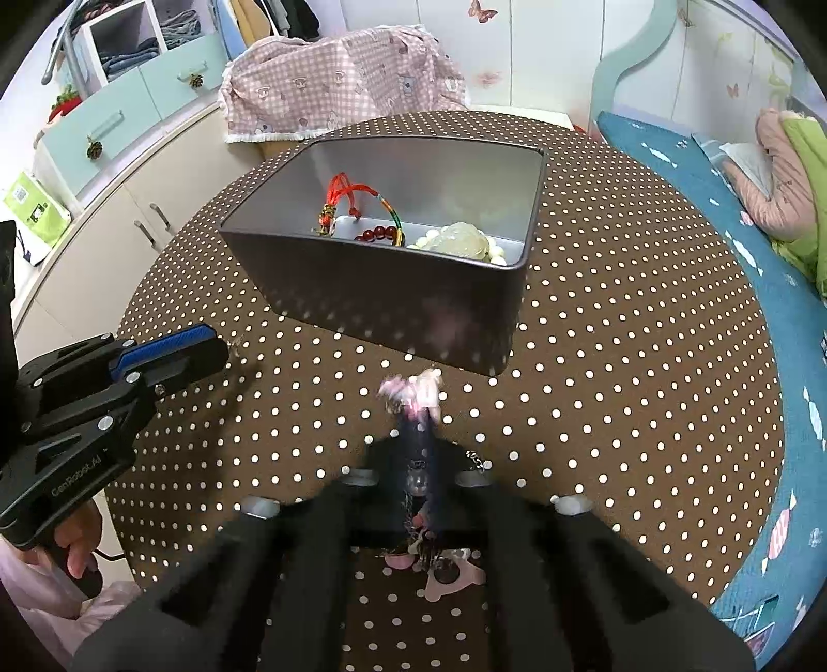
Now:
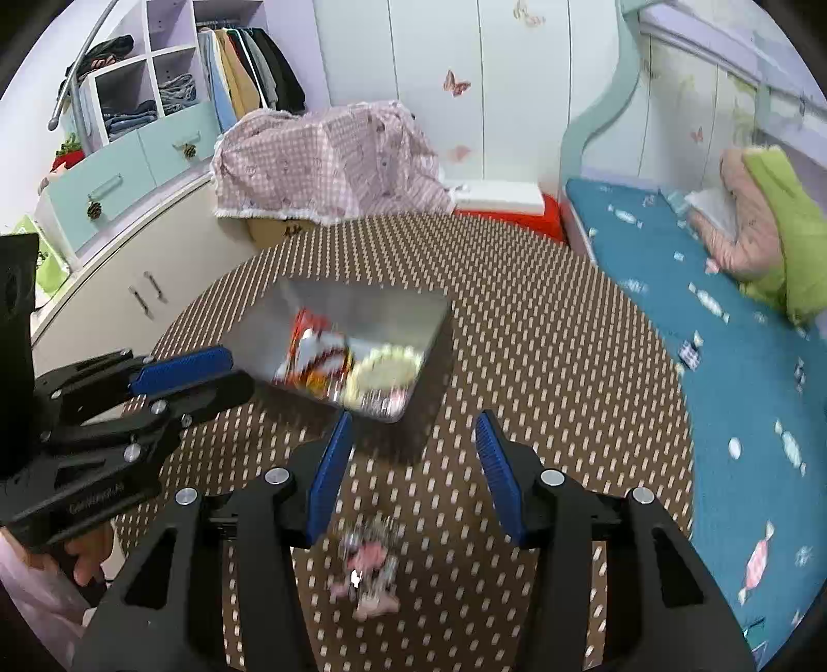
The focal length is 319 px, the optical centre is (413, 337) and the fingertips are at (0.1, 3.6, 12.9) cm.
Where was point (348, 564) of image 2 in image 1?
[413, 521]
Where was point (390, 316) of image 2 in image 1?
[450, 190]
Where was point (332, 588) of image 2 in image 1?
[387, 557]
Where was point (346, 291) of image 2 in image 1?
[393, 157]
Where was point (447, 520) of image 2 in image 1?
[550, 446]
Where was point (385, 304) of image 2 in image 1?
[443, 173]
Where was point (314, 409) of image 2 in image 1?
[361, 286]
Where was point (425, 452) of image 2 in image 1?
[511, 356]
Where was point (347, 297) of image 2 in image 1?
[394, 164]
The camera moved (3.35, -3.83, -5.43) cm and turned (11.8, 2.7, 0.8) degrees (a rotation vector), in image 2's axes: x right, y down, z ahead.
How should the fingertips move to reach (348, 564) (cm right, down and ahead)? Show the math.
Same point in image 1: (413, 521)
Lens distortion: too large to triangulate
Estimated depth ≈ 14.9 cm
Right of the camera ≈ -3.8 cm
Down from the camera ≈ 13.3 cm
From the fingertips = (right, down, depth) − fingertips = (-3.8, 13.3, 14.9) − (0.1, 3.6, 12.9) = (-3.9, 9.7, 2.0) cm
Would the fingertips close on that exact spot? no
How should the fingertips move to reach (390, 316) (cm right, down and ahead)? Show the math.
Same point in image 1: (450, 190)
Lens distortion: too large to triangulate
Estimated depth ≈ 23.5 cm
Right of the camera = (x − centre x) × depth / focal length = (390 − 413) × 23.5 / 319 = -1.7 cm
Down from the camera = (y − centre y) × depth / focal length = (316 − 337) × 23.5 / 319 = -1.5 cm
From the fingertips = (right, down, depth) − fingertips = (-1.7, -1.5, 23.5) − (0.1, 3.6, 12.9) = (-1.8, -5.1, 10.6) cm
Would the fingertips close on that exact spot? no
